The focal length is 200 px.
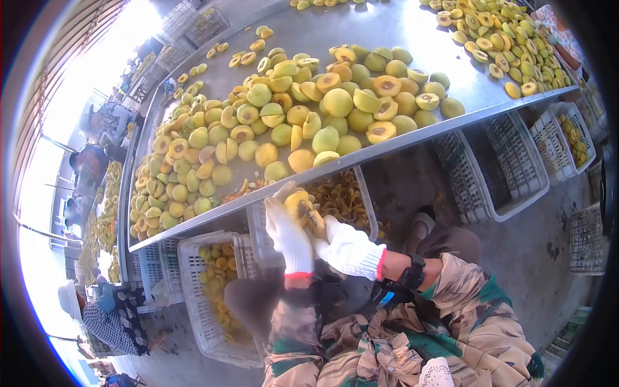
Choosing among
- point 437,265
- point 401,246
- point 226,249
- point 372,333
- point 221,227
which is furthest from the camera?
point 221,227

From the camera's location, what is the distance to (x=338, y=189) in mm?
662

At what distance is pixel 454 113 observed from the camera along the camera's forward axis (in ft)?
1.08

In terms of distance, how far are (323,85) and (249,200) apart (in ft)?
0.99

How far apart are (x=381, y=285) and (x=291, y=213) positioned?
181mm

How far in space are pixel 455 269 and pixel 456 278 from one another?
0.01 meters

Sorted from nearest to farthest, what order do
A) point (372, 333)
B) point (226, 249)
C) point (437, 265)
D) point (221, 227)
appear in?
1. point (437, 265)
2. point (372, 333)
3. point (226, 249)
4. point (221, 227)

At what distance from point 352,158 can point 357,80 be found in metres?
0.23

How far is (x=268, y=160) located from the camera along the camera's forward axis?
43.9 centimetres

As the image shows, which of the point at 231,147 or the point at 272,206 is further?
the point at 231,147

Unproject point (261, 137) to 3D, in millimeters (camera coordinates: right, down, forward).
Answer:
(-139, -141, 500)

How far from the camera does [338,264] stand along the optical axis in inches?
10.33

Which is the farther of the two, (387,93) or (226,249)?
(226,249)

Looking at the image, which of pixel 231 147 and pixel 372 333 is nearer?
pixel 372 333

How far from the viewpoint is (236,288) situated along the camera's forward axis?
447mm

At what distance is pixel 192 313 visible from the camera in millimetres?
576

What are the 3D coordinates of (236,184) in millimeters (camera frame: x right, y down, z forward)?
(-201, -16, 484)

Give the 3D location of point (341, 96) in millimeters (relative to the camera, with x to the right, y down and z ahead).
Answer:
(55, -193, 372)

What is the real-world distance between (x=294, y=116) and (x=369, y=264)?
0.34 m

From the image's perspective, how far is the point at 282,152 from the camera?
0.46 meters

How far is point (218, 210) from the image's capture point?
40.5cm

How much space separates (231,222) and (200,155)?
520 millimetres

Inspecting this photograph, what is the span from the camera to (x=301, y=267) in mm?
289
